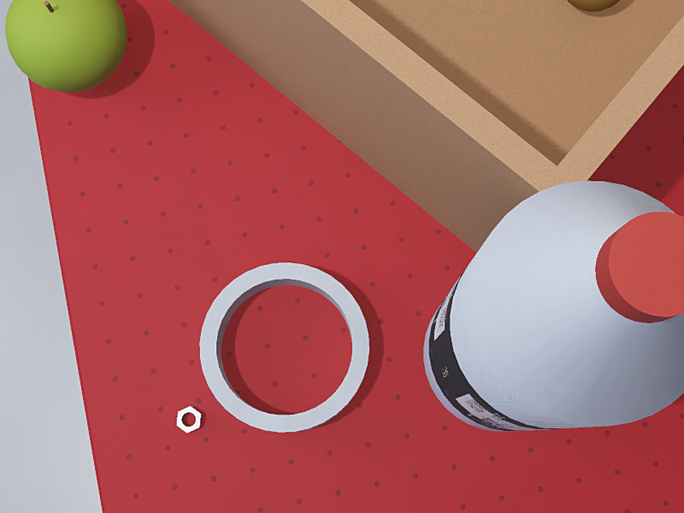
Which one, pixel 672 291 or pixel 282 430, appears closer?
pixel 672 291

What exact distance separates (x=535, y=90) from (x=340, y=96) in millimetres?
145

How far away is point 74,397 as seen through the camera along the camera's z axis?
1.230 meters

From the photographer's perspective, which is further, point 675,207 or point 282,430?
point 675,207

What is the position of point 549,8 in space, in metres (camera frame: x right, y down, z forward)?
(0.127, -0.151, 0.629)

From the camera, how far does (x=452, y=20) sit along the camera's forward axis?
2.060 feet

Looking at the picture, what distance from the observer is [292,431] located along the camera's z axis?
1.850 feet

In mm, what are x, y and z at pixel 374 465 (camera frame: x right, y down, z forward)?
(18, 119, 584)

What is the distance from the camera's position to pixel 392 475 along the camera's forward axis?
1.913ft

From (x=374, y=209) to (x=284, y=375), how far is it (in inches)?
4.37

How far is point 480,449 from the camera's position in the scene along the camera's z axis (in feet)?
1.921

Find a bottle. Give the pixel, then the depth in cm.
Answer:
(565, 315), 32.4 cm

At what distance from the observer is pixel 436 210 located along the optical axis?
1.938 ft

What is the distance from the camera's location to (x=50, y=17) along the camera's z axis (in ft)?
1.855

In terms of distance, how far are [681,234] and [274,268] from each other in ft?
1.048

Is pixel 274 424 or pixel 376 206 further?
pixel 376 206

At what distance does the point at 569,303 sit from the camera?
32.1 cm

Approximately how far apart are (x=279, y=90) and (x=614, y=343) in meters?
0.351
